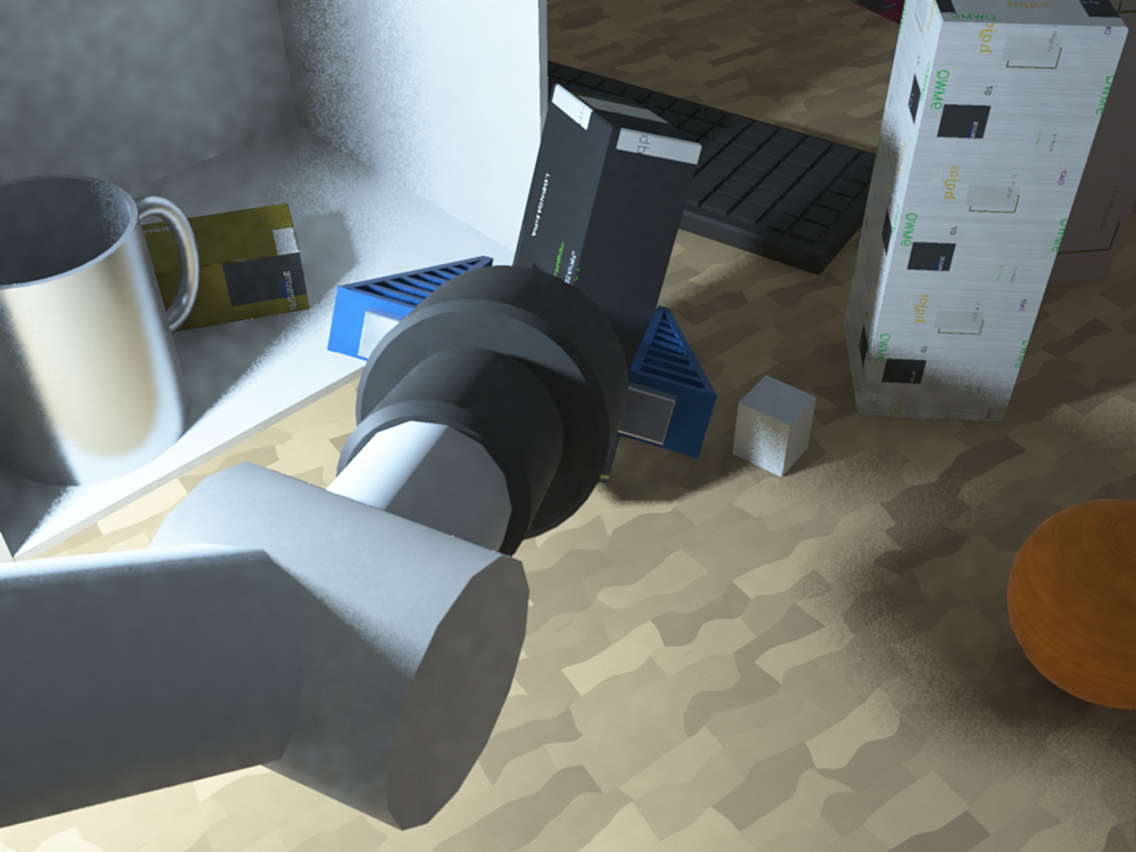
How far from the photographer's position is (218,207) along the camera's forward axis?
2.420 ft

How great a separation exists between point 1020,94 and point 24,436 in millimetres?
451

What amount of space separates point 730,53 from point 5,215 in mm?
558

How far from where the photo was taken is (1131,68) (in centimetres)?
60.0

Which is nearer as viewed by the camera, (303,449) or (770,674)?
(770,674)

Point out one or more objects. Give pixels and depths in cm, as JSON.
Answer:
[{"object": "block", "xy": [773, 425], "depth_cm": 55.3}, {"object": "box", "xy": [972, 197], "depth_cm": 51.5}]

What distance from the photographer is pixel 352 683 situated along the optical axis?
21.5 cm

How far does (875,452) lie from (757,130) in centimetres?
29.2

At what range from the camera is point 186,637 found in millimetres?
205

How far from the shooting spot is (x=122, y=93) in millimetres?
718

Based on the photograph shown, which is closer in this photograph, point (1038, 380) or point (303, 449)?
point (303, 449)

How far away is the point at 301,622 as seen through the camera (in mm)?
220

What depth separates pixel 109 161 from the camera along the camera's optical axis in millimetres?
733

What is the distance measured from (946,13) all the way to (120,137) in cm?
49.4

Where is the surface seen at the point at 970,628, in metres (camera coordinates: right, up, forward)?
(0.168, -0.084, 0.502)

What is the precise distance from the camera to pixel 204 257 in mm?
629

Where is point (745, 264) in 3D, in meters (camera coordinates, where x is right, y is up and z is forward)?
(0.104, 0.094, 0.702)

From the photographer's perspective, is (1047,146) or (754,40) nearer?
(1047,146)
